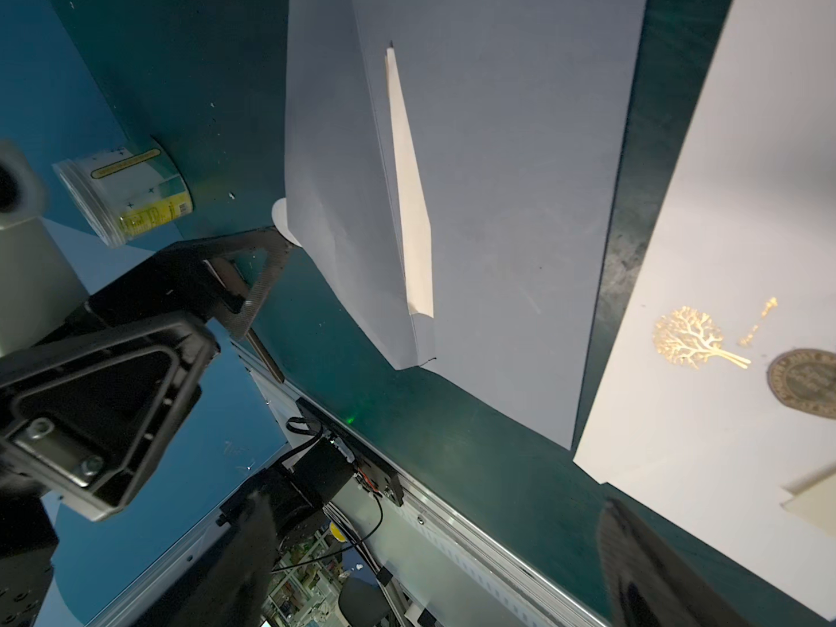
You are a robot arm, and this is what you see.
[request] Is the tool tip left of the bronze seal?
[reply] Yep.
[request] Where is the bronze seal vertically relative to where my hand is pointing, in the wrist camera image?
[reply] 1.6 cm up.
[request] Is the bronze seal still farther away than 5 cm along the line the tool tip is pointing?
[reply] Nope.
